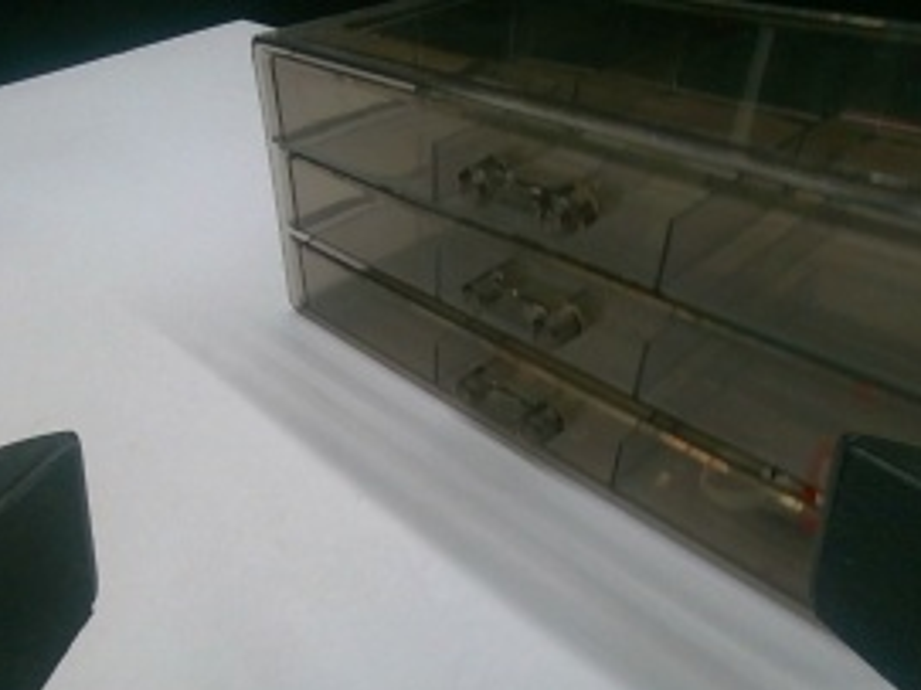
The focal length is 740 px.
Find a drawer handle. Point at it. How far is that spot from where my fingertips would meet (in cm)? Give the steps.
Where the fingertips would meet: at (427, 464), depth ~ 11.2 cm
Drawer handle: at (518, 409), depth ~ 22.4 cm
Ahead = object depth - fingertip depth = 22.4 - 11.2 = 11.2 cm
Right of the fingertips ~ 3.7 cm
Down from the fingertips ~ -0.8 cm
Distance = sqrt(ahead**2 + right**2 + down**2) = sqrt(11.2**2 + 3.7**2 + (-0.8)**2) = 11.8 cm
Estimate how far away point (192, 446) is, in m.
0.245
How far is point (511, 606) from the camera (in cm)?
19.1
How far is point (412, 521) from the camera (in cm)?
21.5
